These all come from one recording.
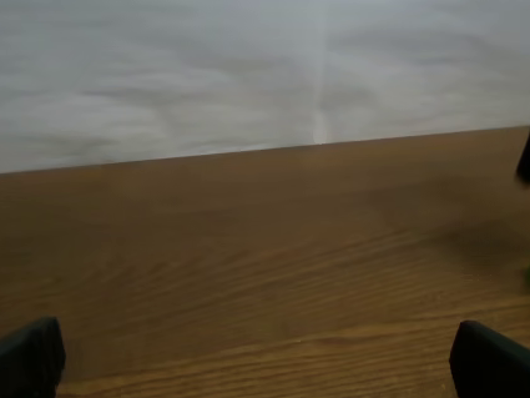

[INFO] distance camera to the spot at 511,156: 64.7 centimeters
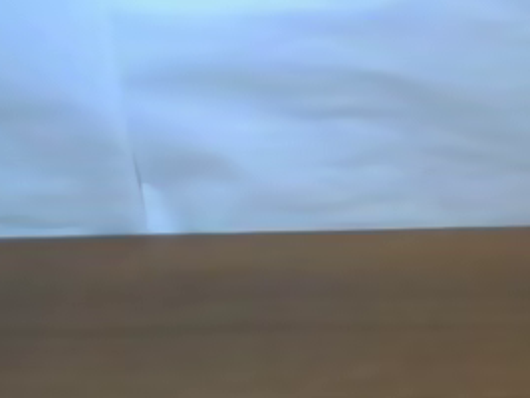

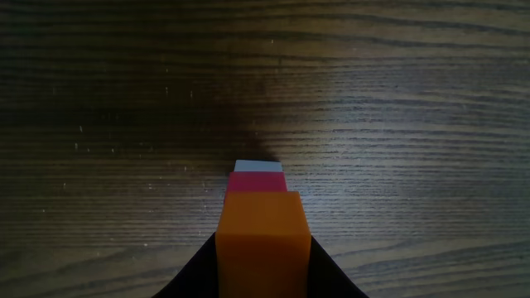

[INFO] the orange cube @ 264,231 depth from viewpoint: 7.7 centimeters
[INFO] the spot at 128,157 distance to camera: 15.4 centimeters
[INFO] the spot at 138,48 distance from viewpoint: 13.7 centimeters
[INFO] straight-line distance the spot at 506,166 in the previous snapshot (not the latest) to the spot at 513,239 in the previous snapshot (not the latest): 7.6 centimeters
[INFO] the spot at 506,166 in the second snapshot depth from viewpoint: 64.1 centimeters
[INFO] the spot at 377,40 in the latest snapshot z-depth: 13.5 centimeters
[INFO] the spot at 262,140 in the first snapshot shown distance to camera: 66.0 centimeters
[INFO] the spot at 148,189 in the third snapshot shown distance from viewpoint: 16.0 centimeters
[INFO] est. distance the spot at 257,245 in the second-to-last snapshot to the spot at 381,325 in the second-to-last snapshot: 19.0 centimeters
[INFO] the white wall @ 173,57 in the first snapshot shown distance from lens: 56.1 centimeters
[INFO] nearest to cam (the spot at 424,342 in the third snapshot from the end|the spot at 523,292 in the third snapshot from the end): The spot at 424,342 in the third snapshot from the end
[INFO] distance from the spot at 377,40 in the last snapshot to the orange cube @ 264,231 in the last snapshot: 11.5 centimeters
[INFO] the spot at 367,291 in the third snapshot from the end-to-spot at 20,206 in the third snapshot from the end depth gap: 12.3 centimeters
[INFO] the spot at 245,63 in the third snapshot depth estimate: 13.9 centimeters
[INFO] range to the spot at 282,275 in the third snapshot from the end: 39.0 centimeters
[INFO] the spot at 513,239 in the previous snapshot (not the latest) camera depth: 64.2 centimeters
